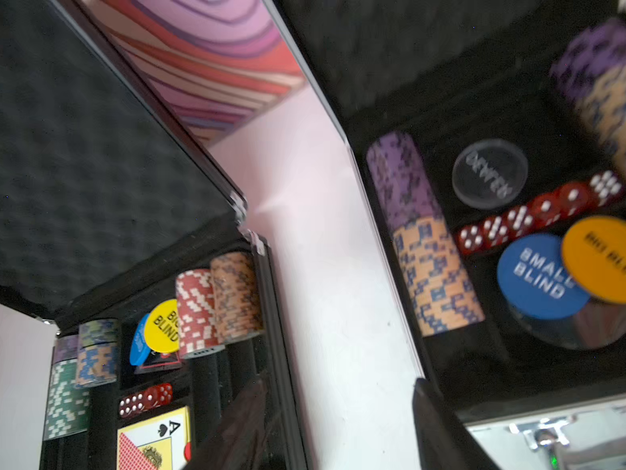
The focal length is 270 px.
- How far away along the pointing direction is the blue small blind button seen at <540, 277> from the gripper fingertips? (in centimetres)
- Only counting the approach direction, the blue small blind button seen at <540, 277> is forward of the fingertip plane by 8.1 cm.
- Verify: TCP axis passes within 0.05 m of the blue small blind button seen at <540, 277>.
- no
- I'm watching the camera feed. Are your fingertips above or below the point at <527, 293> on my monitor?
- In the picture, the fingertips are below the point at <527, 293>.
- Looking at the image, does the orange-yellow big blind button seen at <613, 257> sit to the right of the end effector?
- yes
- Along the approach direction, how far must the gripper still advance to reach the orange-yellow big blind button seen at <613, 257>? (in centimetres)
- The remaining forward travel before the fingers are even with the orange-yellow big blind button seen at <613, 257> is 7.6 cm.
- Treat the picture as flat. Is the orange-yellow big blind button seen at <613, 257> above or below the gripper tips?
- In the picture, the orange-yellow big blind button seen at <613, 257> is above the gripper tips.
